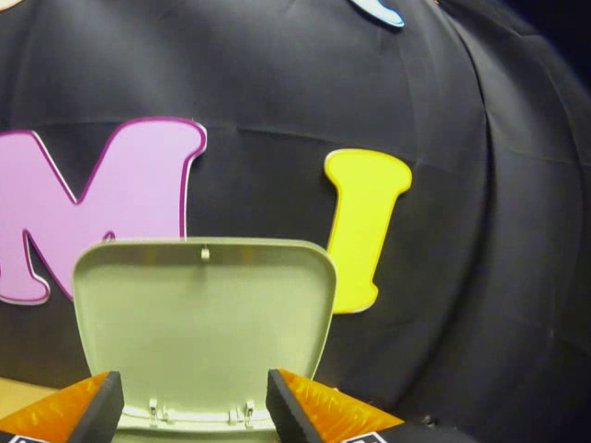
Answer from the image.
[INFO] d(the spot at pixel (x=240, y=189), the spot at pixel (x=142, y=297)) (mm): 241
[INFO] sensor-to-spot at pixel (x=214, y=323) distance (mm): 187
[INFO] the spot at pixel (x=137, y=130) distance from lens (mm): 317
